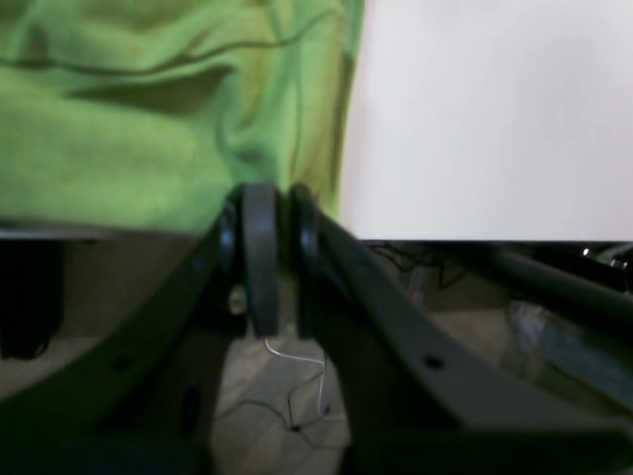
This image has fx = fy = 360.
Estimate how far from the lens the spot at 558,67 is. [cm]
Close to 18.2 cm.

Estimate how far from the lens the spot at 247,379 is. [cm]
Close to 111.4 cm.

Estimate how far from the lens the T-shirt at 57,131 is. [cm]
Close to 10.5 cm.

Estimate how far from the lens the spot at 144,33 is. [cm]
Close to 10.6 cm.

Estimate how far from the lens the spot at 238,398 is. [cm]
Close to 112.3 cm.

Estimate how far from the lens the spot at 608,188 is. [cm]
Close to 22.5 cm.

